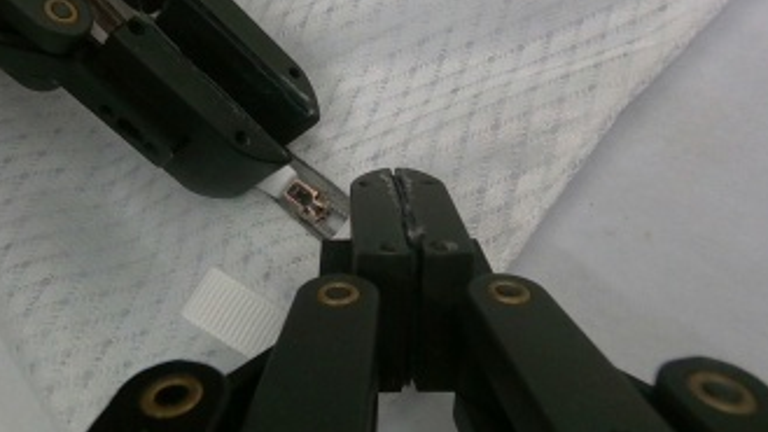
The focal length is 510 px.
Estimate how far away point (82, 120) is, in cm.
14.3
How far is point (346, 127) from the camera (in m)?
0.132
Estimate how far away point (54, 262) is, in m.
0.127
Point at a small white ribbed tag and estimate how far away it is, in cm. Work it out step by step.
Position in the image: (225, 309)
Endpoints: (220, 338), (249, 292)
Apparent size = sqrt((249 - 220)**2 + (338 - 292)**2) = 54 px
True size ~ 1.1 cm
Depth = focal length * true size / apparent size = 510 * 1.1 / 54 = 10.4 cm
